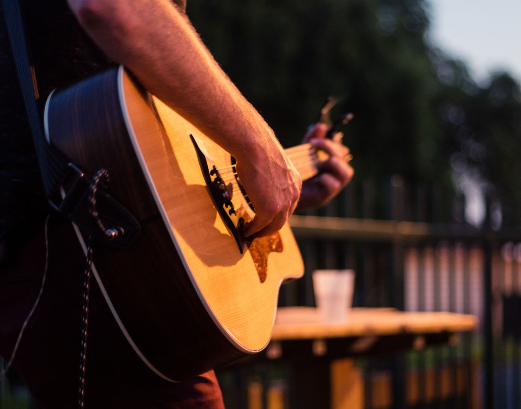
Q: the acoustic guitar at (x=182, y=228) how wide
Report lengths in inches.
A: 14.7 inches
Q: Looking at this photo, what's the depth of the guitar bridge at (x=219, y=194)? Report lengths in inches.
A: 44.5 inches
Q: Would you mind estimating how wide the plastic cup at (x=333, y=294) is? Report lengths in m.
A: 0.084 metres
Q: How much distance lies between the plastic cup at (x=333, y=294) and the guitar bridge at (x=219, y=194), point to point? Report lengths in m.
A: 0.836 metres
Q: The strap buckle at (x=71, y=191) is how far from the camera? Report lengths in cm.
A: 99.5 centimetres
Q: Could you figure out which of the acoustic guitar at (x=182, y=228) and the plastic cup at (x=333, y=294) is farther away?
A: the plastic cup
